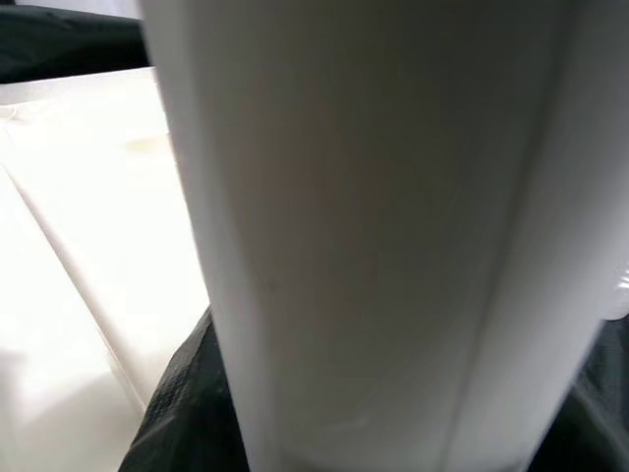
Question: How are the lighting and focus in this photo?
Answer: The left side is overexposed, while the large pale object up close is shadowed and blurry.

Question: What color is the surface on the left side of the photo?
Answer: Bright white

Question: Need the closer of point (x=303, y=40) and point (x=200, y=348) to the camera. Reply in plain English.
Answer: Going with point (x=303, y=40).

Question: what's the real distance the spot @ (x=372, y=225) to point (x=303, y=40)
Use metres. Reply in plain English.
Answer: ~0.024 m

Question: Depth estimate for the spot @ (x=372, y=225), please. Use metres. Reply in plain English.
Answer: That's 0.051 m.

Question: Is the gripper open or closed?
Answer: Can't tell from this view

